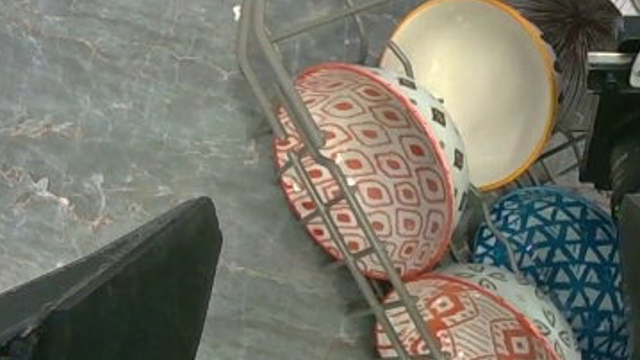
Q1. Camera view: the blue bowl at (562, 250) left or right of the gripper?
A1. right

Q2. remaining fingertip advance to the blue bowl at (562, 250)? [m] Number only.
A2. 0.107

